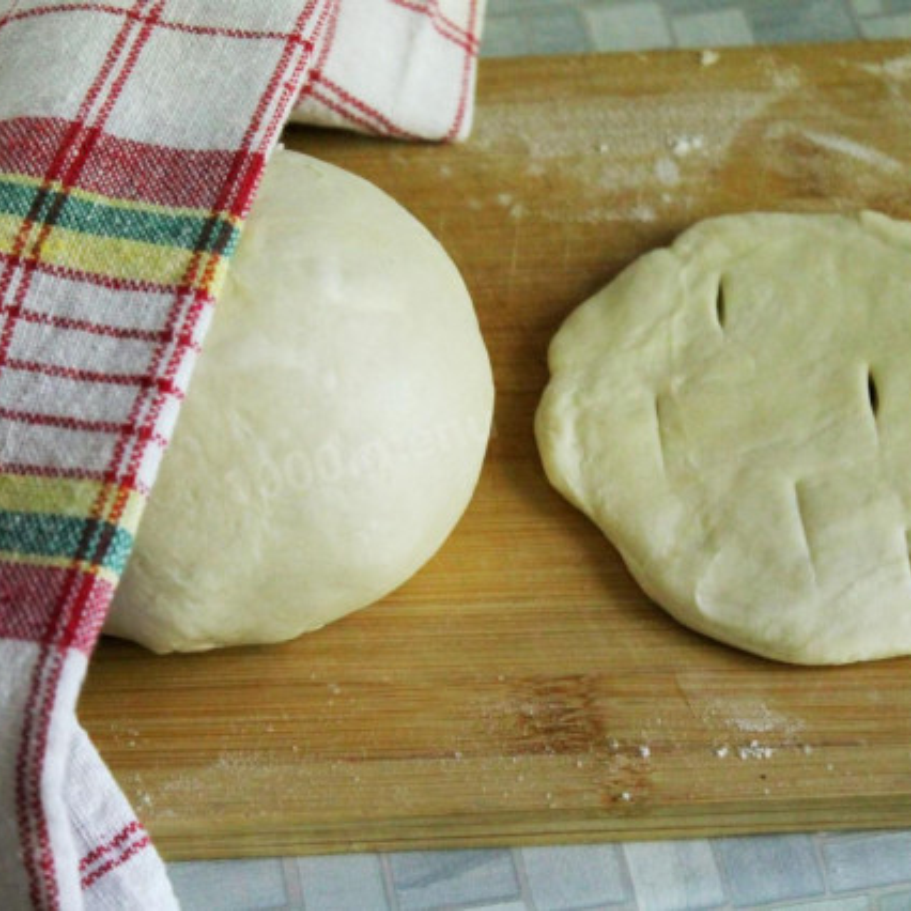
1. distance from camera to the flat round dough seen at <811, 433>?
0.676 m
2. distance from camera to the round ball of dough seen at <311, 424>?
0.626 m
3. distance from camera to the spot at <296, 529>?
0.627 m
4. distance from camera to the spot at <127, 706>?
0.650 m
